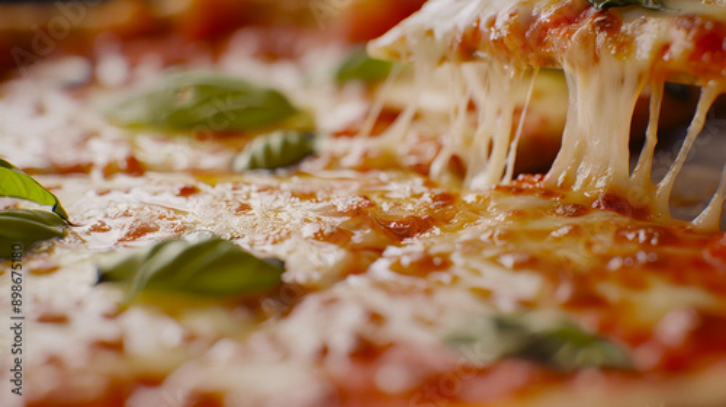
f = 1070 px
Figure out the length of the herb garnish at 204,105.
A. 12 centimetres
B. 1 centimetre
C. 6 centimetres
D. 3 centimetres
C. 6 centimetres
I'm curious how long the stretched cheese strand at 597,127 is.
3 centimetres.
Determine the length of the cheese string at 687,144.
3 centimetres.
